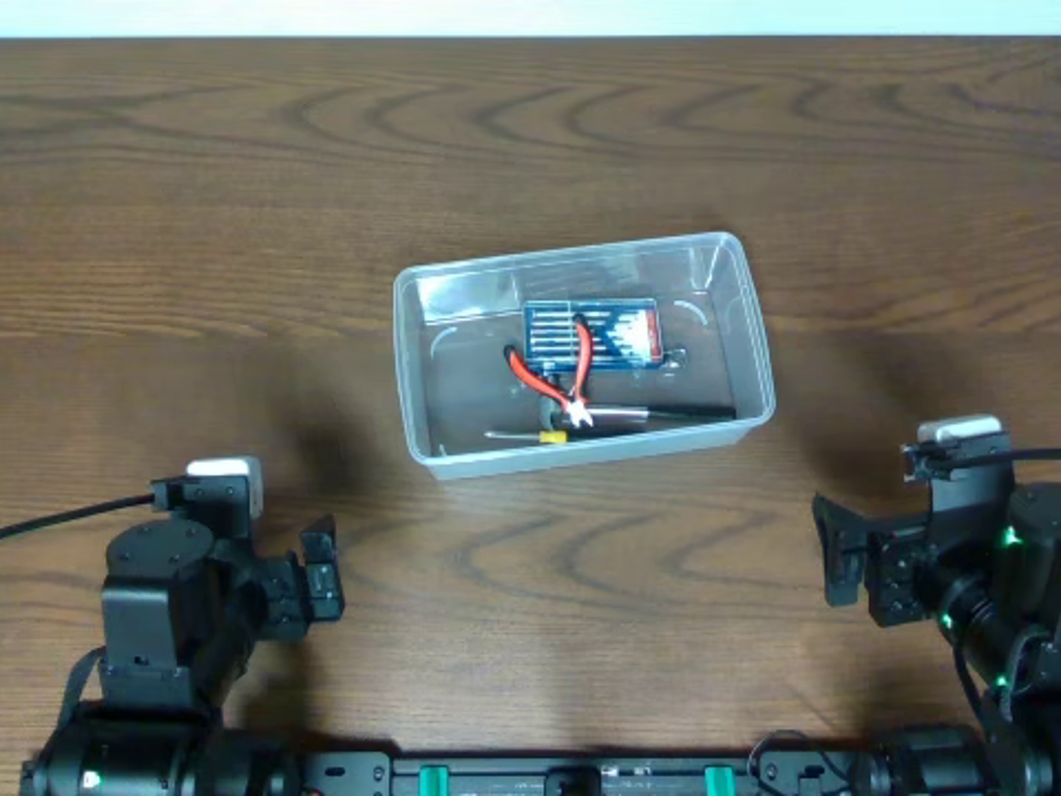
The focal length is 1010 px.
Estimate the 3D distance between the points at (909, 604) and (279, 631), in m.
0.410
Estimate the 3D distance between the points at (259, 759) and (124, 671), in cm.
18.3
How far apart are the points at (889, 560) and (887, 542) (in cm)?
1.3
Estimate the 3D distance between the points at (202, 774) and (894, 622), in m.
0.423
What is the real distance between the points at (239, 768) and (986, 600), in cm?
48.8
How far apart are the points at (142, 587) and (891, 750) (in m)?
0.507
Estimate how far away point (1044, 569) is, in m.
0.505
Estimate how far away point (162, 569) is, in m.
0.535
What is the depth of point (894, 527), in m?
0.624
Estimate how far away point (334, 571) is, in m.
0.681
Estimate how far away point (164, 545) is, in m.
0.556
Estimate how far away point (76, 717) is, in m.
0.546
